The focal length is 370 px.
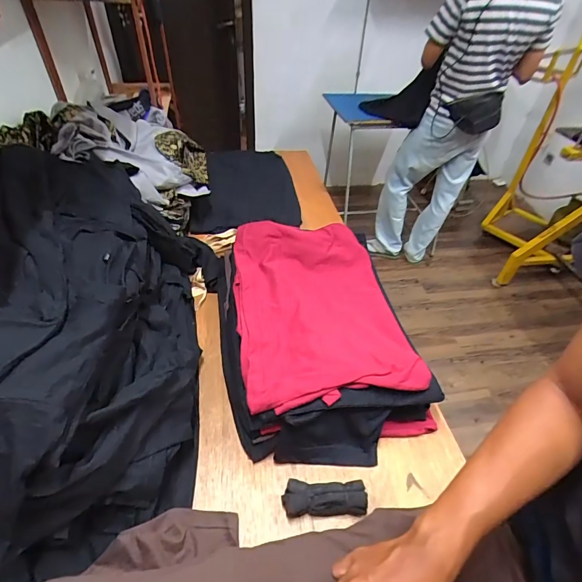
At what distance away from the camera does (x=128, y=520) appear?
20.82 inches

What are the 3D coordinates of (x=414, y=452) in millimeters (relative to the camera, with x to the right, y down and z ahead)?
(218, 285, 659)

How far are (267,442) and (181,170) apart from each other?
716mm

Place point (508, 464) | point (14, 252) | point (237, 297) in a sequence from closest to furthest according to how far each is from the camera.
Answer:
point (508, 464)
point (14, 252)
point (237, 297)

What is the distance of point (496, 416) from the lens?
1597 mm

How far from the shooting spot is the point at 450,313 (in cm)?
205.0

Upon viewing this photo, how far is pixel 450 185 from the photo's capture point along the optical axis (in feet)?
6.737

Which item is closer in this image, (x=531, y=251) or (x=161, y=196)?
(x=161, y=196)

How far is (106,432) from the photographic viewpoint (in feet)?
1.530

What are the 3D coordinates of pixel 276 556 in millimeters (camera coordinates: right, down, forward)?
(-19, 335, 471)

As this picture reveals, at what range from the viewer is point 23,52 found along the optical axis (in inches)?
41.83

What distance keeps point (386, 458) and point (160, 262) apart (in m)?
0.586

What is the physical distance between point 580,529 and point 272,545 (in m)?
0.348

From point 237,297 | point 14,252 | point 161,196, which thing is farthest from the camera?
point 161,196

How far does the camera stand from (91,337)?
465 millimetres

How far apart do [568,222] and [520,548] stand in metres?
2.011

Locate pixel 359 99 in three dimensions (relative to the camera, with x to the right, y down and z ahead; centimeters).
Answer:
(41.8, -117.4, 229.3)

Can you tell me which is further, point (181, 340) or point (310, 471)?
point (181, 340)

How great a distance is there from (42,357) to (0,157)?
1.393ft

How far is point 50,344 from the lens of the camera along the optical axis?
17.06 inches

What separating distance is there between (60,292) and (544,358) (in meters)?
2.108

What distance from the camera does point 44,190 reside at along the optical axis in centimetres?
63.2

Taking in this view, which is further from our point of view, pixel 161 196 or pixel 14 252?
pixel 161 196
